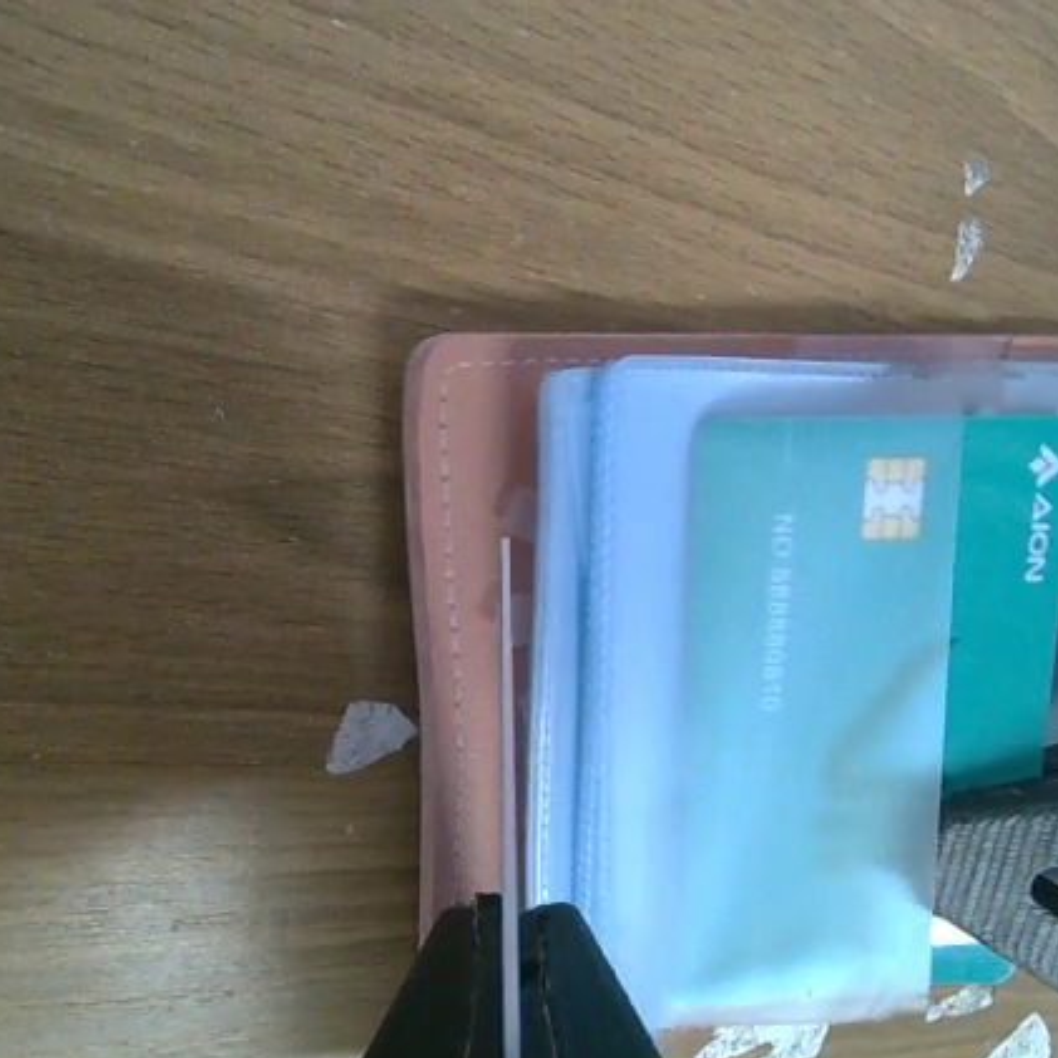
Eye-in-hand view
From one end to the other, the teal credit card located at 875,559 is roughly 8.0 cm.
